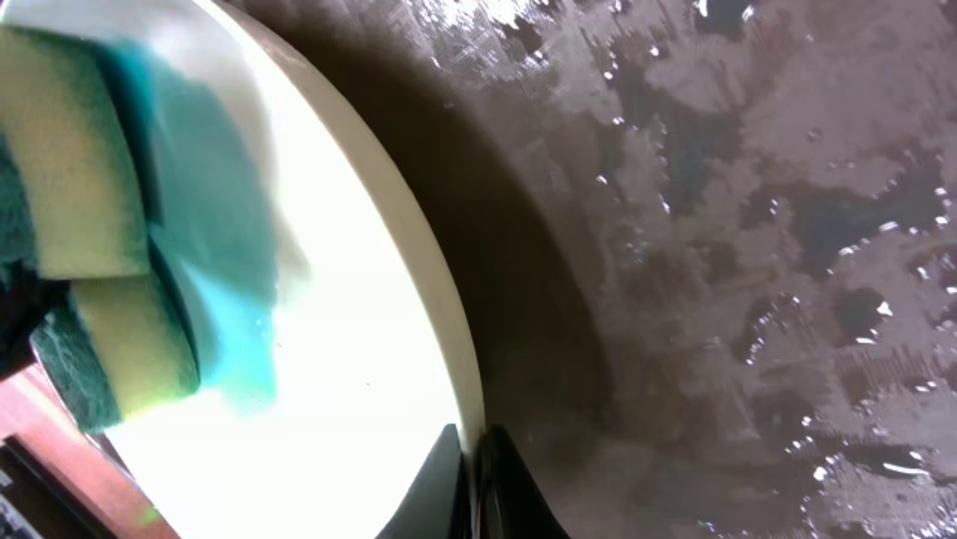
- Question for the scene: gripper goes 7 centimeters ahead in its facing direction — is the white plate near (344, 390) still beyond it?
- No.
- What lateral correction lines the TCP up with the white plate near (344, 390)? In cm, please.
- 3 centimeters to the left.
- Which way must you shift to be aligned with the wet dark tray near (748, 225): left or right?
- Right.
